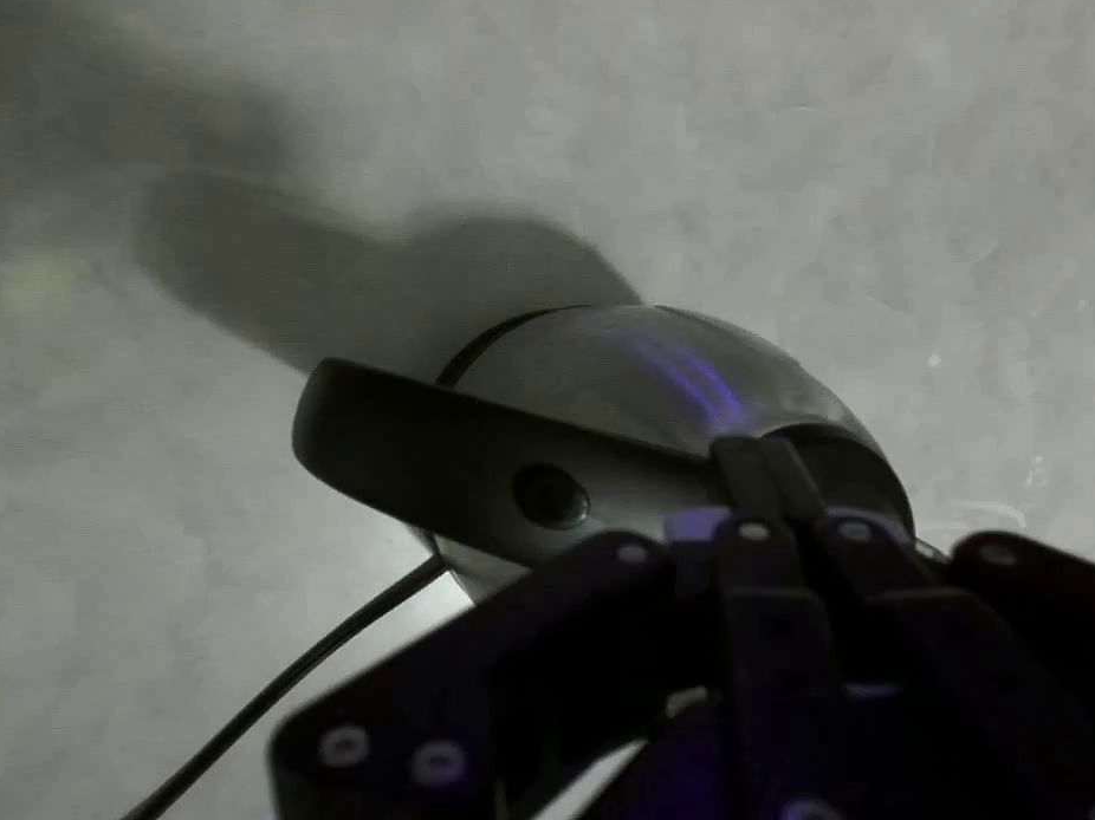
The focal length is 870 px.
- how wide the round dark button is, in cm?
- about 1.9cm
